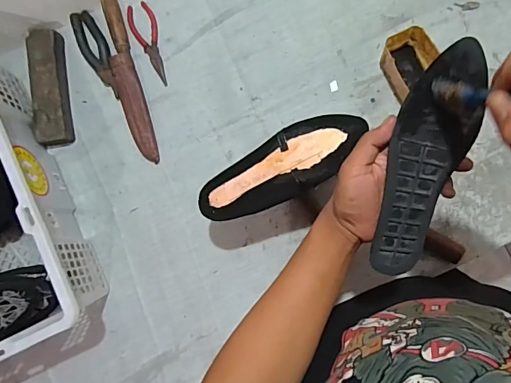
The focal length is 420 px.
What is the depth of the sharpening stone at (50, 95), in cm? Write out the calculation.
Edges: (41, 27), (55, 147)
Actual size ≈ 20.9 cm
Size in pixels = √((55 − 41)² + (147 − 27)²) = 121 px
Depth = focal length × actual size ÷ size in pixels = 420 × 20.9 ÷ 121 = 72.5 cm
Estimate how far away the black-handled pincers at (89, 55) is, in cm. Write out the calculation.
Edges: (75, 13), (119, 99)
Actual size ≈ 17.1 cm
Size in pixels = √((119 − 75)² + (99 − 13)²) = 97 px
Depth = focal length × actual size ÷ size in pixels = 420 × 17.1 ÷ 97 = 74.0 cm
